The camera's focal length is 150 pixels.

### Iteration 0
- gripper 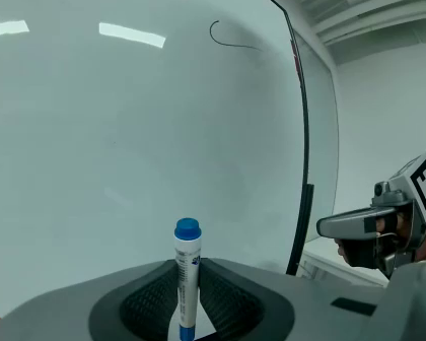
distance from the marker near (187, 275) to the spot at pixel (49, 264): 155 millimeters.

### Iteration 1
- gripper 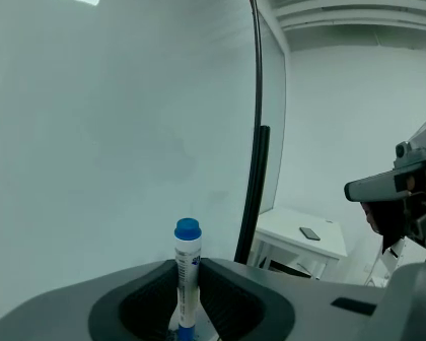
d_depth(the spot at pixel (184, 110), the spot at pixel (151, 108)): 25 millimeters.

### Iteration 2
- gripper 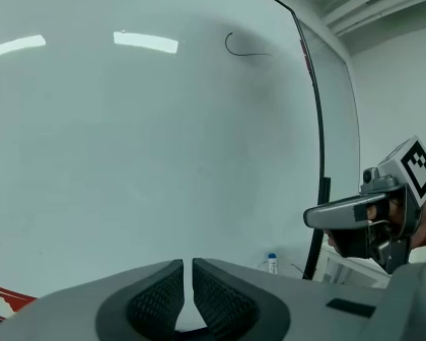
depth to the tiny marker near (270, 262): 268 millimeters.
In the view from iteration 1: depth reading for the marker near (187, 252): 88 millimeters.
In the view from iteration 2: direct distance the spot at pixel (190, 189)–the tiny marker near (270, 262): 220 millimeters.
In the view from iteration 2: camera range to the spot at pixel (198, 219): 214 millimeters.
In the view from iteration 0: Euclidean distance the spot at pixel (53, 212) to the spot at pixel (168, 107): 171 millimeters.
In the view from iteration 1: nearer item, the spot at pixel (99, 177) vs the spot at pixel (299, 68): The spot at pixel (99, 177).
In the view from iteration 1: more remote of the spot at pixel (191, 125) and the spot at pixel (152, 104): The spot at pixel (191, 125).
